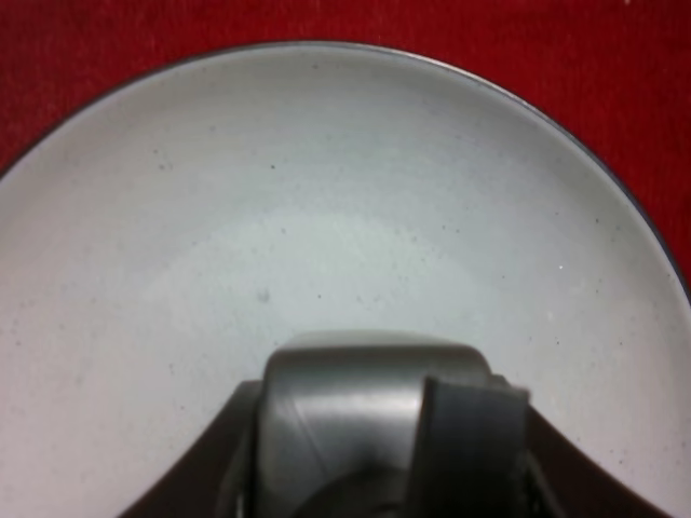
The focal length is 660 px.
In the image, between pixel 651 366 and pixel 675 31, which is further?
pixel 675 31

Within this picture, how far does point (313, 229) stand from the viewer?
0.627ft

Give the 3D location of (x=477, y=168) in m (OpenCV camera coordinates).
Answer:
(0.037, -0.026, 0.187)

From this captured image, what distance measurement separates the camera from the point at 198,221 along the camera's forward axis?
7.36 inches

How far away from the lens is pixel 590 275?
0.187 m

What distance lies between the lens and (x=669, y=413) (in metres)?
0.187

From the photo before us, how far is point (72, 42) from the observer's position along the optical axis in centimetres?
19.5

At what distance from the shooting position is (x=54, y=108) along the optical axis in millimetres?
194

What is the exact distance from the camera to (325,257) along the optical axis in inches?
7.53

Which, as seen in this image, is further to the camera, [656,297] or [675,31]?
[675,31]

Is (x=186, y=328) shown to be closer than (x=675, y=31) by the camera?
Yes

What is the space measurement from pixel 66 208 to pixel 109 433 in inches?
2.46

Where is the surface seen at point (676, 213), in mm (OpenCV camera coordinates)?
(102, -15, 205)

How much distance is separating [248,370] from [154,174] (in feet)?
0.199

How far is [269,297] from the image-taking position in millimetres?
190

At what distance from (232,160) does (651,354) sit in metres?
0.129

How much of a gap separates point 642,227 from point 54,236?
0.159 m

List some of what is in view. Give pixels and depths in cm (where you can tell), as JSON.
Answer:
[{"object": "bottle", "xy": [356, 410]}, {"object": "plate", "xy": [325, 163], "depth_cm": 18.8}]
